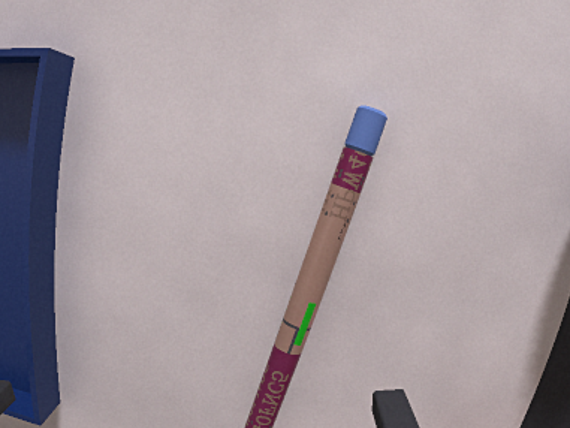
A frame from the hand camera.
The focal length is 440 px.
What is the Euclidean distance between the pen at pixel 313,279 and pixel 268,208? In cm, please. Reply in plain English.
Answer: Roughly 2.5 cm.
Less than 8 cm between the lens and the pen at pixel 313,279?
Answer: No
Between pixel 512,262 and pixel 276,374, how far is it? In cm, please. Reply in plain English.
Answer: ~8.6 cm
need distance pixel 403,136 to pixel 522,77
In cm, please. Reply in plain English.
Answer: 4.7 cm
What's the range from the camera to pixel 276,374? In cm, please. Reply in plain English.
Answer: It's roughly 13.0 cm from the lens.
